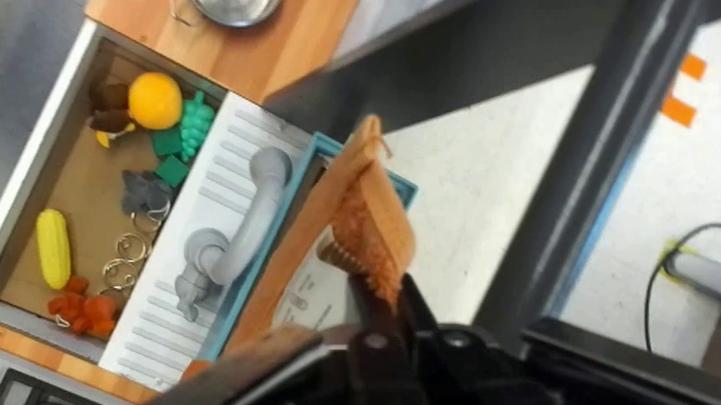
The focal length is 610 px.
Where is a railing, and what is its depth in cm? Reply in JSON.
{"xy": [600, 147], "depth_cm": 18.0}
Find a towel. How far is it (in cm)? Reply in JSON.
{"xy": [374, 214], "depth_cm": 16.1}
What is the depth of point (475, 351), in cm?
12.3
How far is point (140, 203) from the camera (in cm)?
68.0
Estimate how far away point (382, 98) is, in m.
0.42
